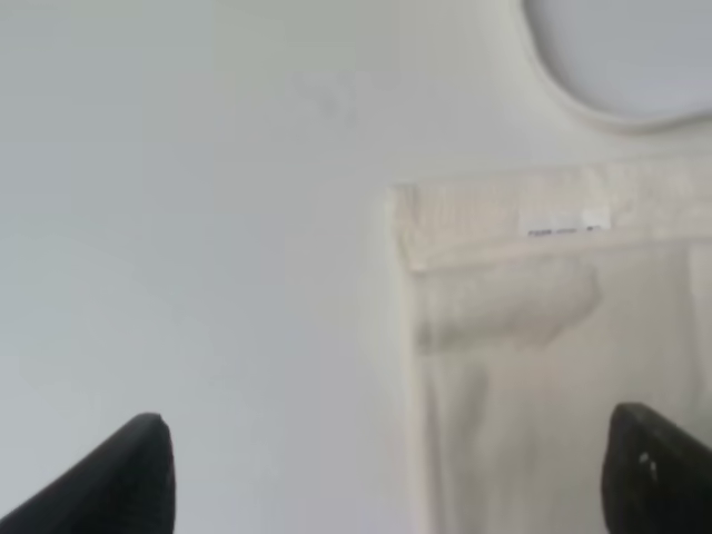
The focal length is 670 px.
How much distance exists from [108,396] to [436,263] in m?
0.111

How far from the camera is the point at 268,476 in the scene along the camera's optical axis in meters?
0.203

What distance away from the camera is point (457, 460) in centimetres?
19.7

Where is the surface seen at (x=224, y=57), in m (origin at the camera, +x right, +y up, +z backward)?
(-0.046, 0.073, -0.240)

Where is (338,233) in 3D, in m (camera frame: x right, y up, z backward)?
(-0.005, 0.010, -0.221)

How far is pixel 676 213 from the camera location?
0.207 m

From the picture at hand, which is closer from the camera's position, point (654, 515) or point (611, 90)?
point (654, 515)

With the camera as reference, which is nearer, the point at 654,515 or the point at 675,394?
the point at 654,515

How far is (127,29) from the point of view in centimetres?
24.6

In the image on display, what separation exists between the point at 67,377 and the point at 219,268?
5.8 cm

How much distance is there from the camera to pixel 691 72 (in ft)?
0.719

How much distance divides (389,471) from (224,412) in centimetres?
5.4

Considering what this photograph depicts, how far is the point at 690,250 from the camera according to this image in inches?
8.03

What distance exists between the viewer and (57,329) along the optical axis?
22.0 centimetres

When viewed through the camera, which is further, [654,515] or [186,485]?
[186,485]

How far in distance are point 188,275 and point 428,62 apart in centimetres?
10.8

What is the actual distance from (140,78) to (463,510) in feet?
0.586

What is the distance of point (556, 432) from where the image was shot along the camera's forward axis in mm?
196

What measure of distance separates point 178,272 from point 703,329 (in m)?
0.162

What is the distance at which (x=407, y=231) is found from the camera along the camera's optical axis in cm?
21.6

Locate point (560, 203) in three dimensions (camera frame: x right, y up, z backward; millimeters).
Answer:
(64, 19, -212)
